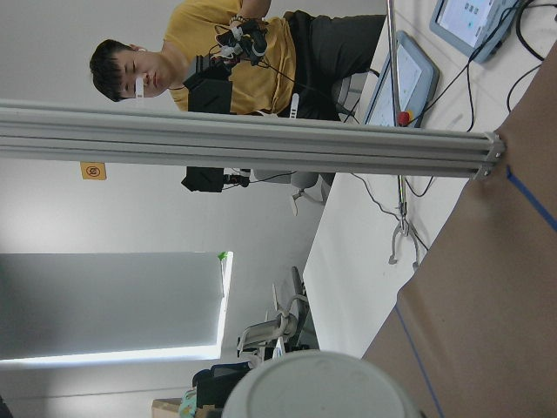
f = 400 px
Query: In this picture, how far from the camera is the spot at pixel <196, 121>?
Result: 0.474 m
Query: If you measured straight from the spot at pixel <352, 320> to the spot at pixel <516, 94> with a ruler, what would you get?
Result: 0.870 m
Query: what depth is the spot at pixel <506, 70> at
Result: 0.713 m
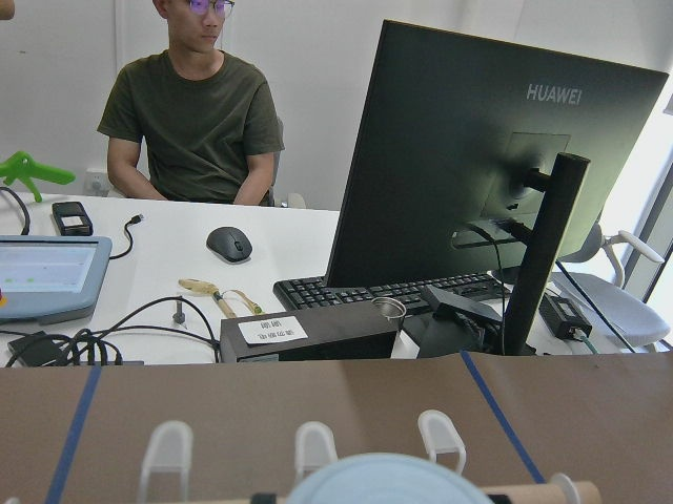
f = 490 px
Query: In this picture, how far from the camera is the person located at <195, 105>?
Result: 1.387 m
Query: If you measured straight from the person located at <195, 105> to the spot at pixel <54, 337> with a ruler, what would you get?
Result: 0.989 m
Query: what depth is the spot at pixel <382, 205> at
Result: 0.578 m
